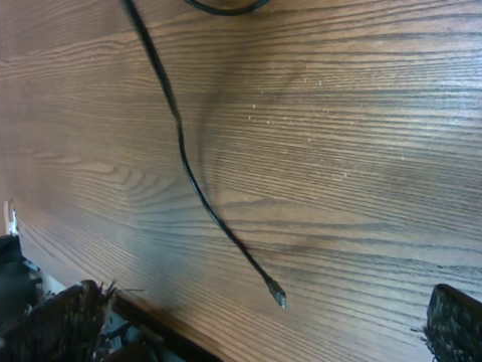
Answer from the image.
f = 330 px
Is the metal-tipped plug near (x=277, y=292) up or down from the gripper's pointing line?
down
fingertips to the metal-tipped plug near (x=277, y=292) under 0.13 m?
no
